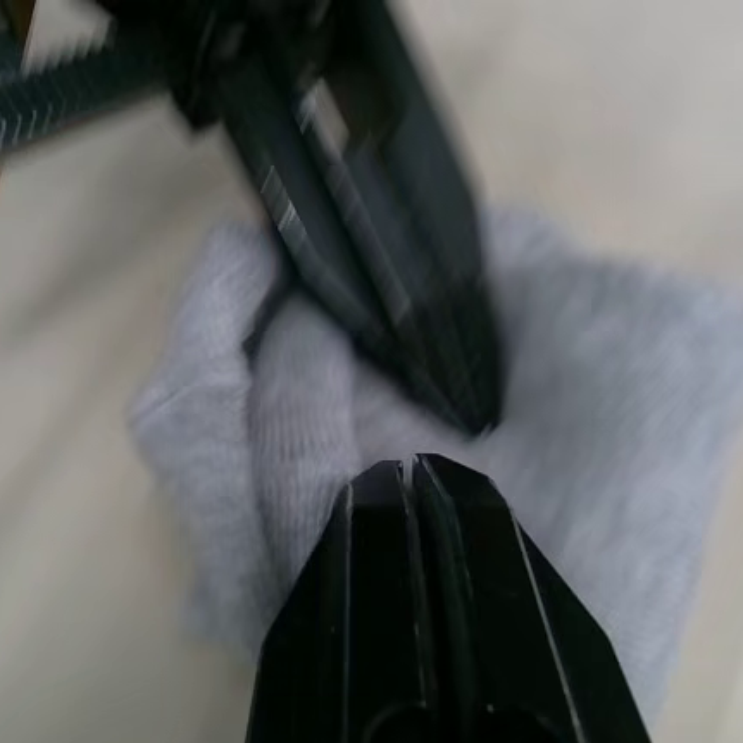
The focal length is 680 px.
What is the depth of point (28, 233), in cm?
17.0
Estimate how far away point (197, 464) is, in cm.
10.1
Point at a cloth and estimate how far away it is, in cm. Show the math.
Location: (633, 361)
Edge pixels: (144, 390), (717, 487)
Apparent span = sqrt((717 - 144)^2 + (487 - 390)^2) = 581 px
Physical span: about 8.7 cm
Depth = focal length * physical span / apparent span = 680 * 8.7 / 581 = 10.2 cm
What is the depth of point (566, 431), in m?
0.10
